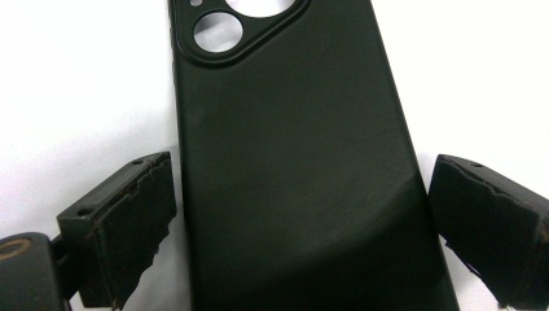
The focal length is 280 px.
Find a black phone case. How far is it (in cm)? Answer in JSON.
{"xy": [313, 237], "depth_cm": 8.5}
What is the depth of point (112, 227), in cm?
6.1
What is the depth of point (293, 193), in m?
0.088
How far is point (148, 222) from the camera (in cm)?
7.4
